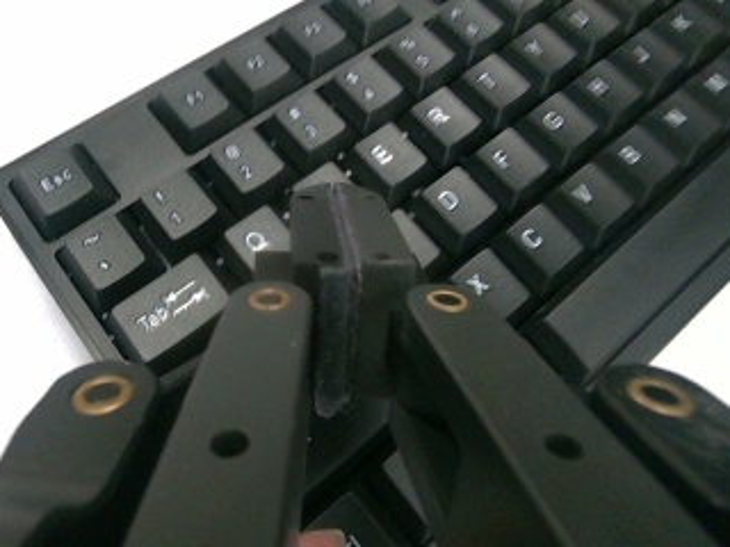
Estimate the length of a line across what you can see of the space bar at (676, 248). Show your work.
True size ≈ 1.6 cm
Opposite edges: (650, 219), (697, 272)
Apparent size = √((697 - 650)² + (272 - 219)²) = 71 px
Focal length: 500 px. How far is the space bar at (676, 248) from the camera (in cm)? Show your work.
Depth = focal length × true size / apparent size = 500 × 1.6 / 71 = 11.3 cm
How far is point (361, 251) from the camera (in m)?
0.08
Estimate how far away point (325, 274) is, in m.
0.08
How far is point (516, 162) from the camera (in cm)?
11.9
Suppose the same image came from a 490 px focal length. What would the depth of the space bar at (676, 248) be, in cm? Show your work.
Depth = focal length × true size / apparent size = 490 × 1.6 / 71 = 11.0 cm
